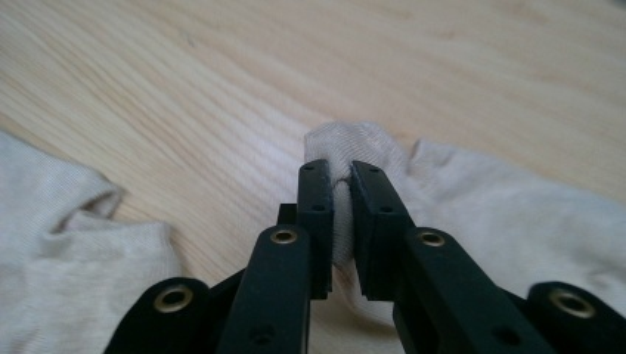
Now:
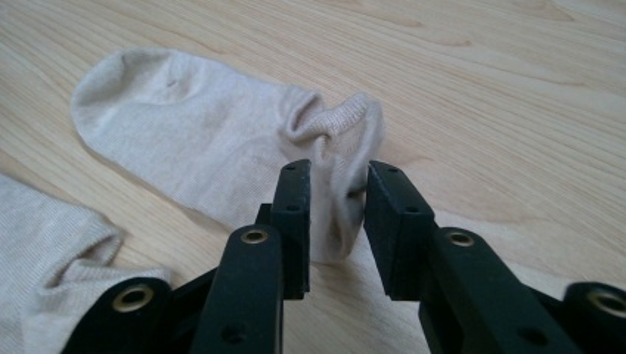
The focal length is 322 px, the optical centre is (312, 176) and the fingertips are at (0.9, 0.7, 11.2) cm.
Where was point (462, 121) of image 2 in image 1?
[443, 105]
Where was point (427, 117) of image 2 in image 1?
[412, 99]
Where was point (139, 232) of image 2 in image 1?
[137, 191]
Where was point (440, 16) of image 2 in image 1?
[428, 8]
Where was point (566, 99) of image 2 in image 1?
[535, 90]
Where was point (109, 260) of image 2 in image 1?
[109, 214]
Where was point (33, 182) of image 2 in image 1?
[29, 139]
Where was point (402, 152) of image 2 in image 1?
[389, 129]
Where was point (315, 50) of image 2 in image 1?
[310, 32]
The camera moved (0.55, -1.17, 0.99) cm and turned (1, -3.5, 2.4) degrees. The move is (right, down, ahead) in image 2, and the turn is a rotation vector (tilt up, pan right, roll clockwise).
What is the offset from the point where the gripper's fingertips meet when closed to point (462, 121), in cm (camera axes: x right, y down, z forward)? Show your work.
In image 1: (443, 105)
Lens distortion: small
With the camera's turn undone = (443, 105) rotated by (-1, 3.5, -2.4) degrees = (463, 103)
Disparity in y = 103 - 121 = -18 px
Pixels from centre = 103 - 176 = -73 px
Depth = (focal length × move down - pixels from centre × move ahead) / disparity = (322 × (-1.17) - (-73) × 0.99) / (-18) = (-376.74 - (-72.27)) / (-18) = -304.47 / (-18) = 16.9 cm
Right of the camera = (x - centre x) × depth / focal length = (462 - 312) × 16.9 / 322 = 7.9 cm
Down from the camera = (y - centre y) × depth / focal length = (121 - 176) × 16.9 / 322 = -2.9 cm
From the fingertips = (right, down, depth) - fingertips = (7.9, -2.9, 16.9) - (0.9, 0.7, 11.2) = (7.0, -3.6, 5.7) cm
Would the fingertips close on that exact spot? no
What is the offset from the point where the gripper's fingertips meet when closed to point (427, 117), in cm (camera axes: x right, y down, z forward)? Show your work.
In image 1: (412, 99)
Lens distortion: small
With the camera's turn undone = (412, 99) rotated by (-1, 3.5, -2.4) degrees = (430, 99)
Disparity in y = 99 - 117 = -18 px
Pixels from centre = 99 - 176 = -77 px
Depth = (focal length × move down - pixels from centre × move ahead) / disparity = (322 × (-1.17) - (-77) × 0.99) / (-18) = (-376.74 - (-76.23)) / (-18) = -300.51 / (-18) = 16.7 cm
Right of the camera = (x - centre x) × depth / focal length = (427 - 312) × 16.7 / 322 = 6.0 cm
Down from the camera = (y - centre y) × depth / focal length = (117 - 176) × 16.7 / 322 = -3.1 cm
From the fingertips = (right, down, depth) - fingertips = (6.0, -3.1, 16.7) - (0.9, 0.7, 11.2) = (5.1, -3.8, 5.5) cm
Would the fingertips close on that exact spot? no
